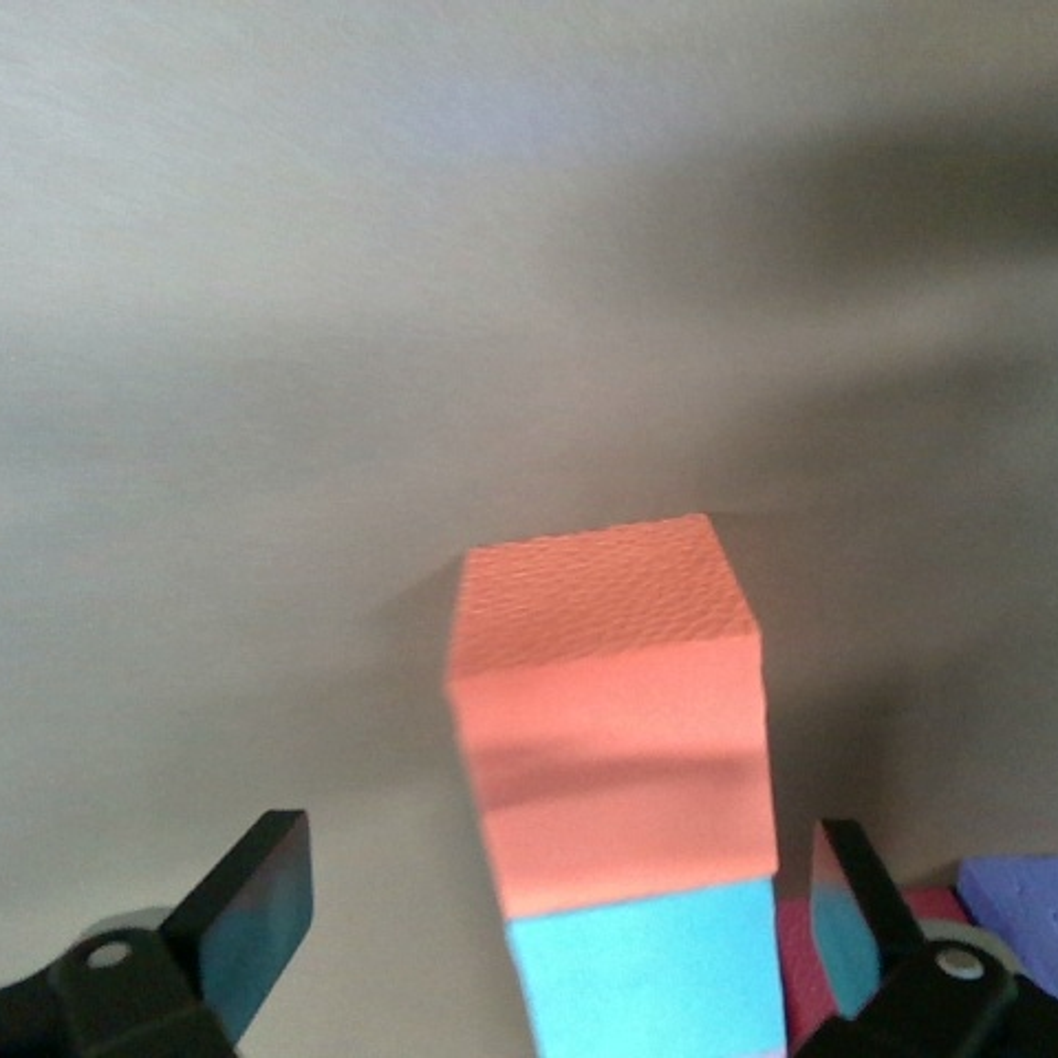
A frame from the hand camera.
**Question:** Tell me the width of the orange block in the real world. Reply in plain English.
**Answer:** It measures about 0.055 meters.

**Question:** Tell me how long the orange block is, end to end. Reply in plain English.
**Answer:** About 0.081 meters.

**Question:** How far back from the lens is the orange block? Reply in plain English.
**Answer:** Looks like 0.153 meters.

